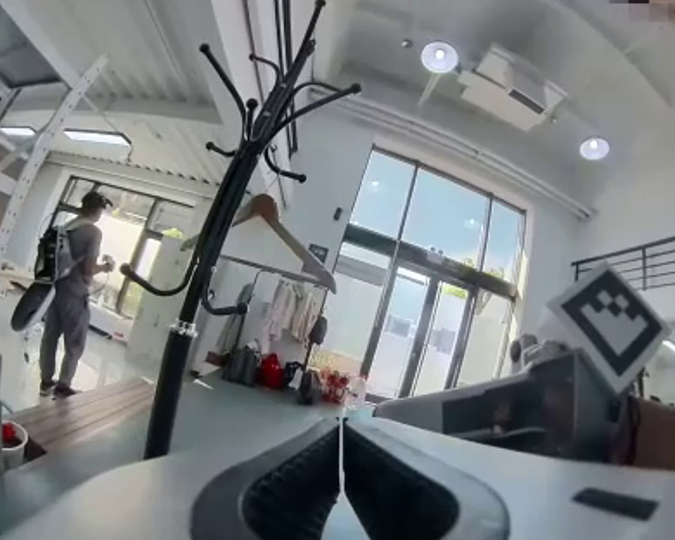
camera proximity the spot at pixel (253, 128) vs the spot at pixel (341, 293): the spot at pixel (253, 128)
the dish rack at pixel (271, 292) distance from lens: not in the image
rack position in the image: (213, 243)
